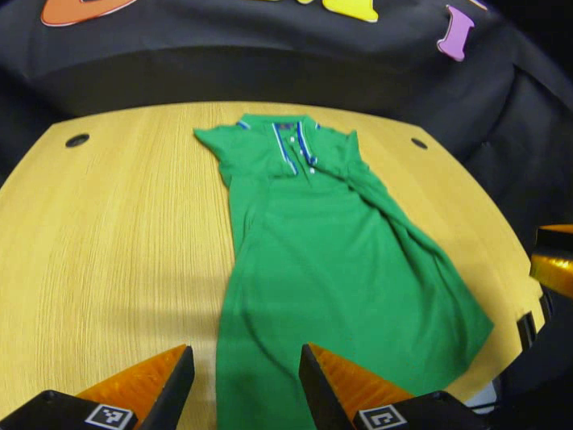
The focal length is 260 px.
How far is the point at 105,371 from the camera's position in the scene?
138mm

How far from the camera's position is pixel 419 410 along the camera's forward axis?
5.8 cm

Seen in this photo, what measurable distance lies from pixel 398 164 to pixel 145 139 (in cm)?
48.4

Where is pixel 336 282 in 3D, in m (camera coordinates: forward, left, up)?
(0.251, -0.052, -0.077)

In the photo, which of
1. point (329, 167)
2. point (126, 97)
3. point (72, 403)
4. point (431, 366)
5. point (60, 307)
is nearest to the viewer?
point (72, 403)

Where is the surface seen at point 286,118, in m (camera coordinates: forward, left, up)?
(0.526, -0.006, 0.237)

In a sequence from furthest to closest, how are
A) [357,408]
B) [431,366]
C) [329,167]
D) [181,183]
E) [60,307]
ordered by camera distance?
[329,167] > [181,183] > [431,366] > [60,307] > [357,408]

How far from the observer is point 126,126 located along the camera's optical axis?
1.422ft

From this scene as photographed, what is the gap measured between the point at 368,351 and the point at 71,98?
0.774 metres

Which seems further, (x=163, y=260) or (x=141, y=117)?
(x=141, y=117)

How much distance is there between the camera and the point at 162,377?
0.286ft

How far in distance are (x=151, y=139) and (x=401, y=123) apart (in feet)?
2.357

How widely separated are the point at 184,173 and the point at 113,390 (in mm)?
323

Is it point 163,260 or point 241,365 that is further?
point 163,260

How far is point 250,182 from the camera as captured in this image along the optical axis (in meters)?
0.336

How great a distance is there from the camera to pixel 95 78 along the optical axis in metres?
0.385

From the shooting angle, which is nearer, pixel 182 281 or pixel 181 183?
pixel 182 281

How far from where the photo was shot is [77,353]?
13.9cm

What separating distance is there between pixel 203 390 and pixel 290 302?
121 mm

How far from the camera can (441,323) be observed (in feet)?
0.757

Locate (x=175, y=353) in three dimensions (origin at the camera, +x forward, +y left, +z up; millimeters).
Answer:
(114, 61, -87)

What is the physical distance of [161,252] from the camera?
240 millimetres

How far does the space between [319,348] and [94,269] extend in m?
0.231
